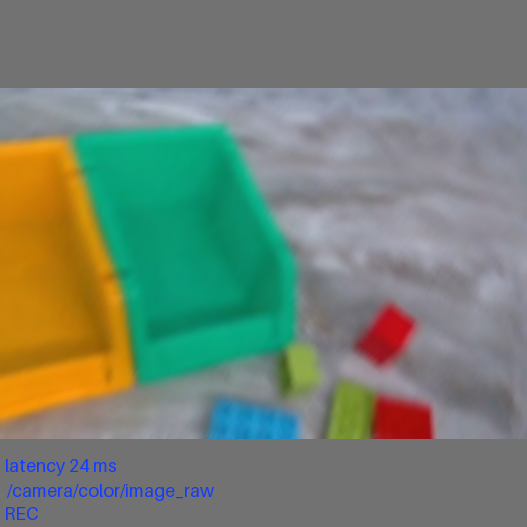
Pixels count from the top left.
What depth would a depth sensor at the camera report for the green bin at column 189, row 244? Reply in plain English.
In this image, the depth of the green bin at column 189, row 244 is roughly 46.3 cm.
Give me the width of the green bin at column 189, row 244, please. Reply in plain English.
A gripper closing on the green bin at column 189, row 244 needs an opening of about 11.8 cm.
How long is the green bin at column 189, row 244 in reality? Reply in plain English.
The physical length of the green bin at column 189, row 244 comes to roughly 18.4 cm.
